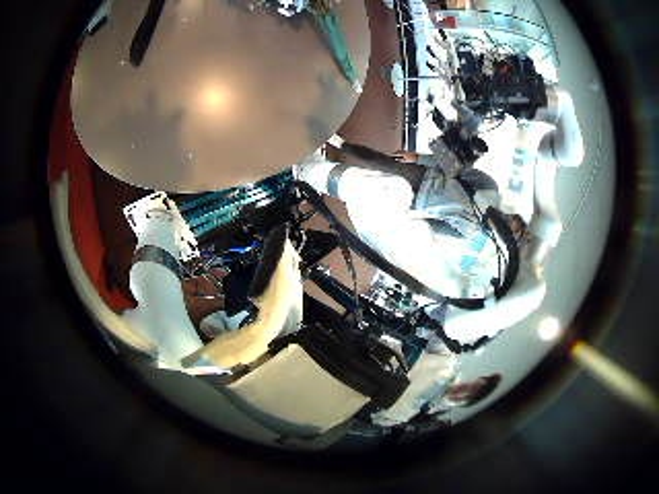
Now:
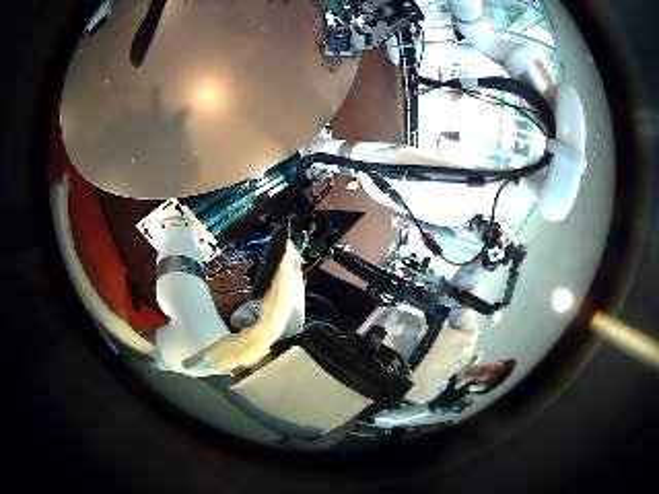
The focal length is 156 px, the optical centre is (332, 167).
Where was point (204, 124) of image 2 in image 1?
[200, 127]
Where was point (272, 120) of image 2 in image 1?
[269, 134]
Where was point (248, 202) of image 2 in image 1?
[233, 210]
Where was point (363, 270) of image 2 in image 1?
[342, 295]
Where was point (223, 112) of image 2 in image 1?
[220, 118]
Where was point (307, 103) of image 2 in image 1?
[306, 123]
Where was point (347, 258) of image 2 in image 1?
[326, 280]
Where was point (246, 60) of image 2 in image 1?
[253, 73]
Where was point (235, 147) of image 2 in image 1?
[230, 153]
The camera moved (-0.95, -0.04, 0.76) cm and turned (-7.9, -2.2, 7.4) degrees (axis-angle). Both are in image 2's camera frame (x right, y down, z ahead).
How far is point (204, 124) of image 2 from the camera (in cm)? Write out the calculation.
Match in image 1: (200, 127)
Lens distortion: too large to triangulate
Estimated depth ≈ 21.0 cm
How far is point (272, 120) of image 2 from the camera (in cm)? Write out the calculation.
Match in image 1: (269, 134)
Lens distortion: small
Without the rotation = (269, 134) rotated by (7.9, 2.2, -7.4) degrees = (269, 120)
Parallax in x = 269 - 272 = -3 px, too small to triangulate
Estimated depth ≈ 30.2 cm
